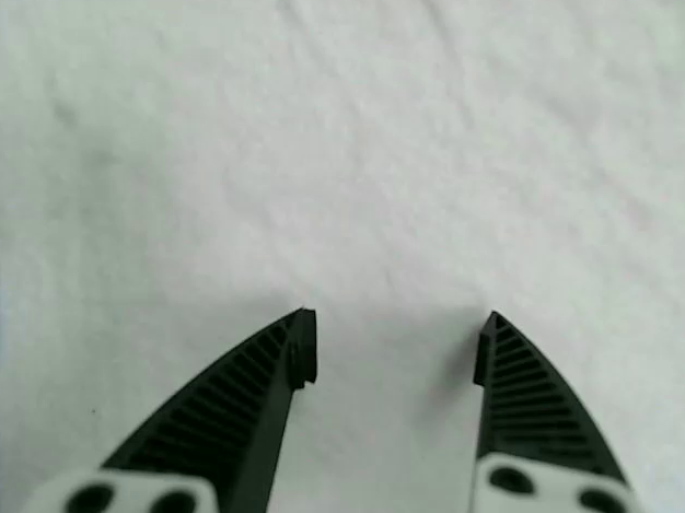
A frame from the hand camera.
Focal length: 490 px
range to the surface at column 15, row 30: 18 centimeters
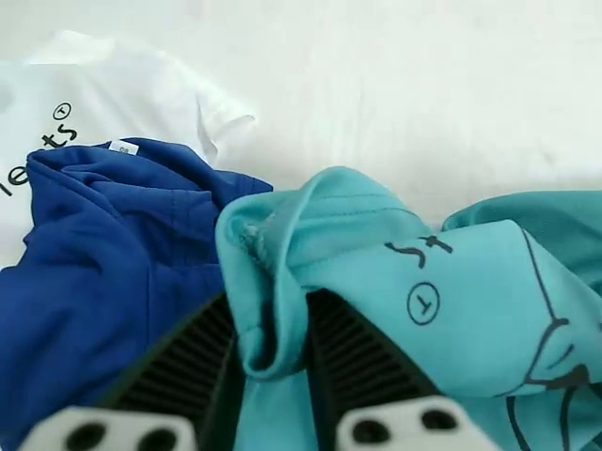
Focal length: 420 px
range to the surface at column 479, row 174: 24 centimeters
